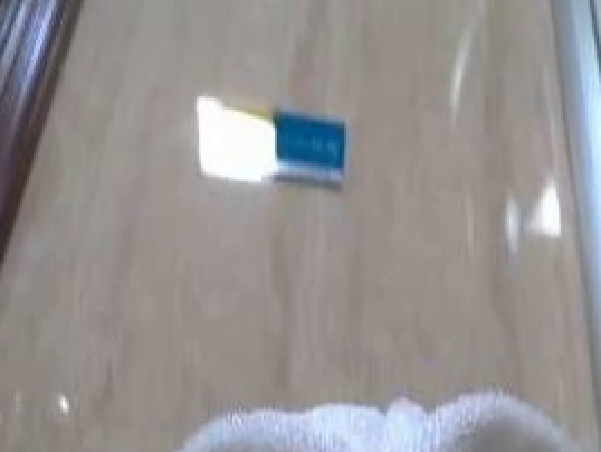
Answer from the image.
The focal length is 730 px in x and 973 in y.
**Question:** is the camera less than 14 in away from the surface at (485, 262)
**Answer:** No

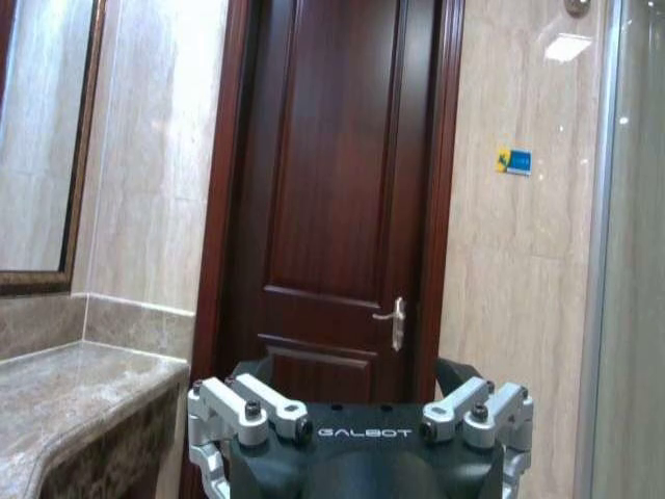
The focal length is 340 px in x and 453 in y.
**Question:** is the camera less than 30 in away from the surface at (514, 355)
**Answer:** No

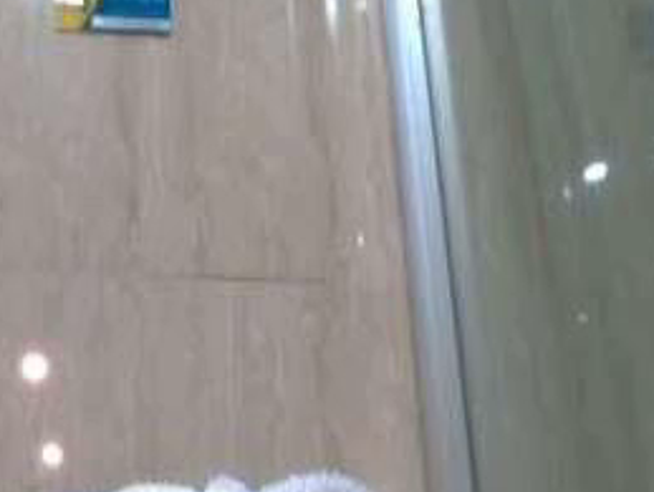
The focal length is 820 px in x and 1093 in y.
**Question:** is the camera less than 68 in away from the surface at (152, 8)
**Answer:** Yes

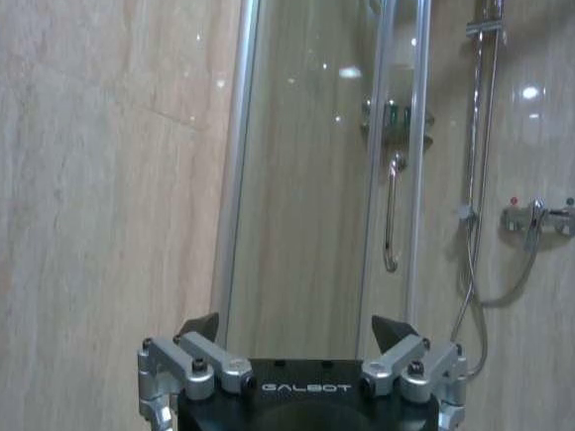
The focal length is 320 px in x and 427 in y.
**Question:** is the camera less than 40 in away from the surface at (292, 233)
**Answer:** Yes

